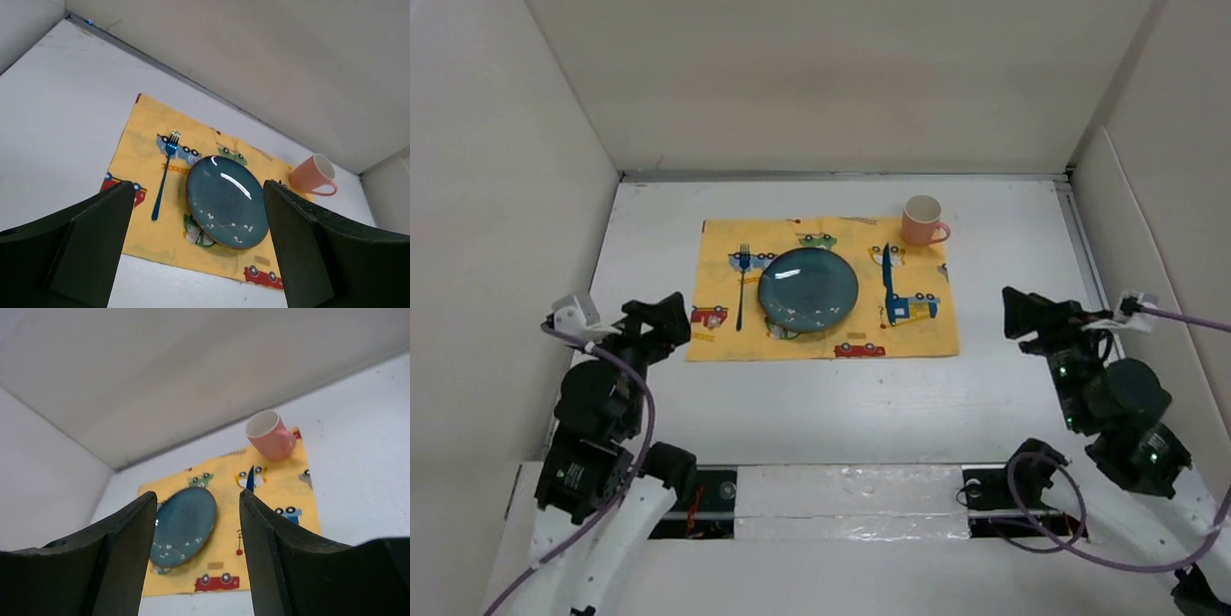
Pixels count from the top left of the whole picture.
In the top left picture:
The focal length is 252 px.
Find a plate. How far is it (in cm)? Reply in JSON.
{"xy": [226, 210], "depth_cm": 53.5}
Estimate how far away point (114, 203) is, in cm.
11.9
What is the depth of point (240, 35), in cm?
63.6
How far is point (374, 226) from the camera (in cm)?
84.6
